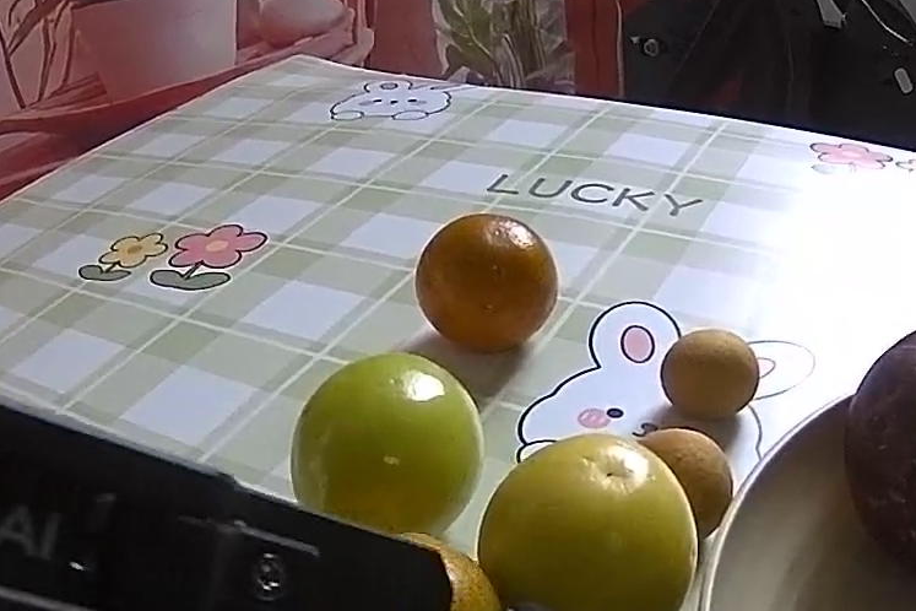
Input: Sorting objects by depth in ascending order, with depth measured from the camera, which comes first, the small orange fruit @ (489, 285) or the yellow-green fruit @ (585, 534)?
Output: The yellow-green fruit
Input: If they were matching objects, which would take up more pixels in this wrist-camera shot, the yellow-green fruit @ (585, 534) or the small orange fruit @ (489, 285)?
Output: The yellow-green fruit
